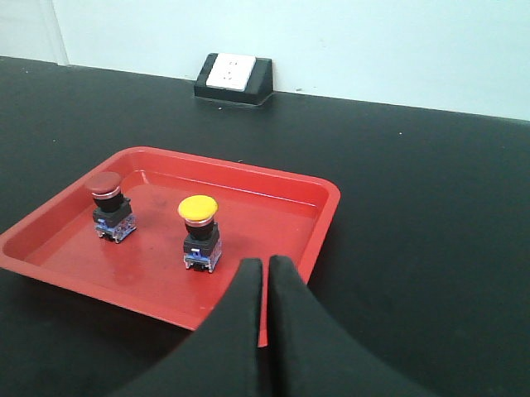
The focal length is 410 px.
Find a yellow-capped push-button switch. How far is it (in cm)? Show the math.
Location: (195, 208)
Opposite edges: (178, 208), (217, 208)
Size in the image = 217 − 178 = 39 px
True size ≈ 3.9 cm
Depth = focal length × true size ÷ size in the image = 410 × 3.9 ÷ 39 = 41.0 cm
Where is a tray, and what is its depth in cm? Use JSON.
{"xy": [275, 211], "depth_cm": 52.7}
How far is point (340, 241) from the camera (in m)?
0.477
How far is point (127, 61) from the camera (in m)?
1.005
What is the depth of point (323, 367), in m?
0.065
